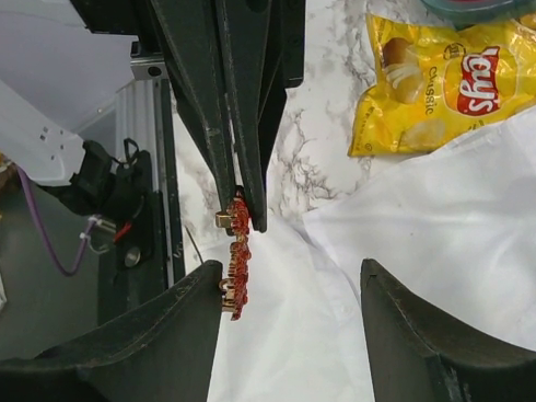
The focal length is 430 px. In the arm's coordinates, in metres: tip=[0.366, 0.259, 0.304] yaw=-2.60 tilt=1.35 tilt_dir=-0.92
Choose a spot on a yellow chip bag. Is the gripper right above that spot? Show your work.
Yellow chip bag: pixel (450, 83)
Going straight down, the gripper lands at: (442, 360)
Offset right in the image: about 0.053 m
Offset up in the image: about 0.274 m
Image right, in the arm's axes = (cos(yaw), sin(yaw)) = (cos(-2.60), sin(-2.60)) = (-0.857, -0.516)
Image up, in the arm's axes = (-sin(yaw), cos(yaw)) = (0.516, -0.857)
Move = offset right * image right + offset up * image up = 0.053 * (-0.857, -0.516) + 0.274 * (0.516, -0.857) = (0.096, -0.262) m
Target = tip + move = (0.366, 0.259) + (0.096, -0.262) = (0.462, -0.003) m
Length of the move = sqrt(0.096^2 + (-0.262)^2) = 0.279 m
Lined up (within 0.02 m)? 0.279 >= 0.02, so no
